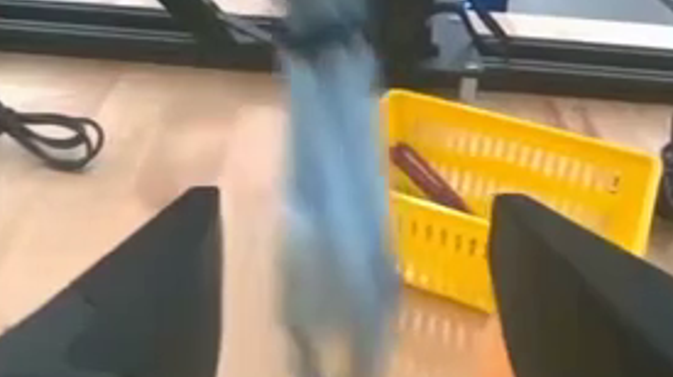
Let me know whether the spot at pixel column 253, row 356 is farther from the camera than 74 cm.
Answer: No.
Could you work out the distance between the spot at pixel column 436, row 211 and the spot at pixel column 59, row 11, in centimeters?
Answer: About 41.8 cm apart.
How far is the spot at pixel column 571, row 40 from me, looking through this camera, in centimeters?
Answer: Close to 67.4 cm.
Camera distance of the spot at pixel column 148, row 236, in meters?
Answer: I'd say 0.086 m.
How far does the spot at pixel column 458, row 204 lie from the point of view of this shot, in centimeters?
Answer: Maybe 44.8 cm.
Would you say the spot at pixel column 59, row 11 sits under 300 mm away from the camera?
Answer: No.
